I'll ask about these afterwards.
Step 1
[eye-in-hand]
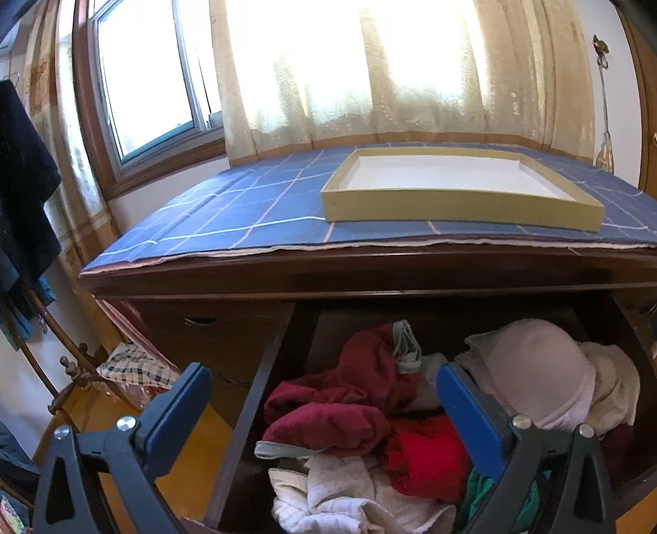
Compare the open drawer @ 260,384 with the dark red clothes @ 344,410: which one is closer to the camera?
dark red clothes
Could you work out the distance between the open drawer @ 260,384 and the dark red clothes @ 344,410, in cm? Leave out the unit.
8.0
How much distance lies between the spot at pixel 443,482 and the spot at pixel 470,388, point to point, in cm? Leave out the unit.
10.3
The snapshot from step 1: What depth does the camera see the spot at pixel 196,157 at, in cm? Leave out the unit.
80.3
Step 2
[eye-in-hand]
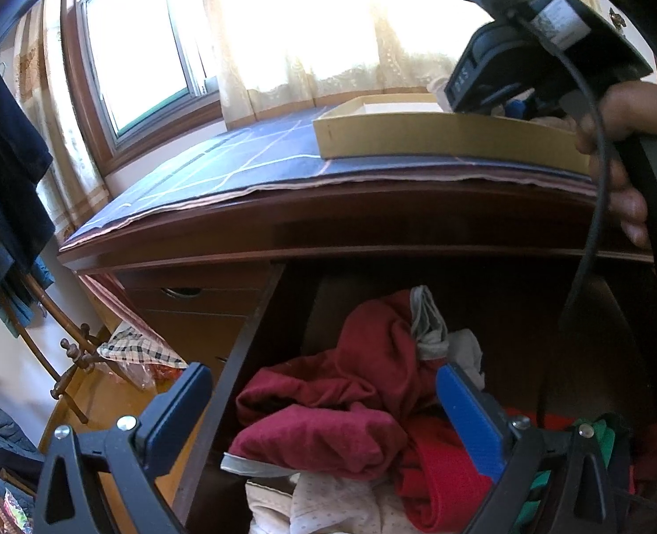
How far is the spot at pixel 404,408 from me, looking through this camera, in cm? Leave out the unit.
12.7
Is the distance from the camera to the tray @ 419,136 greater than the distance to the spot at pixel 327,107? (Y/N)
N
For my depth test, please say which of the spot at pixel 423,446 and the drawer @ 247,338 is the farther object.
drawer @ 247,338
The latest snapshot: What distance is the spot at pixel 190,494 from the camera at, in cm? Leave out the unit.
8.5
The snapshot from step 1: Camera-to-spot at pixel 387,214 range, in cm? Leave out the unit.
23.7
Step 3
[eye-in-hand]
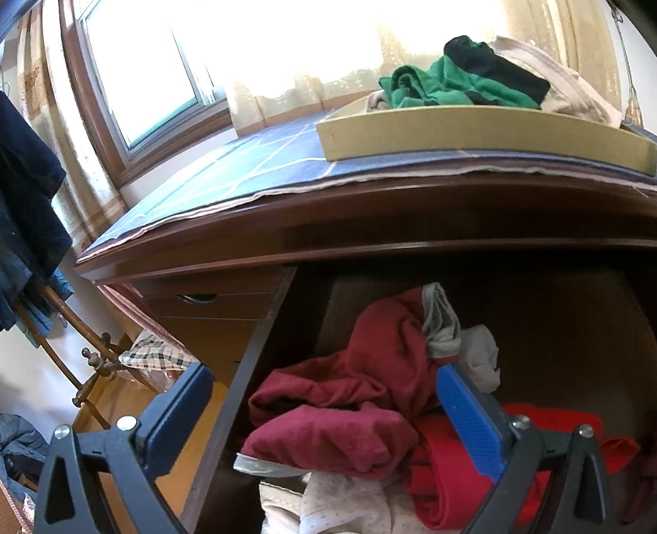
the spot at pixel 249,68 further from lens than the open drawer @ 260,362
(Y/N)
Y
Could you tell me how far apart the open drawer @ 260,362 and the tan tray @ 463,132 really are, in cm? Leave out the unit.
19.9
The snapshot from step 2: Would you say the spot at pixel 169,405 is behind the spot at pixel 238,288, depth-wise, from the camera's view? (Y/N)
N
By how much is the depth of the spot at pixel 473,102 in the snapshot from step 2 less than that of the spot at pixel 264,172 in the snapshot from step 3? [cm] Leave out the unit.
8.9
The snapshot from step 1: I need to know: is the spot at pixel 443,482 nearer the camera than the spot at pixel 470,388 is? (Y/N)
N
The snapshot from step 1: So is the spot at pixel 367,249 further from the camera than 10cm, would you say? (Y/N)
Y
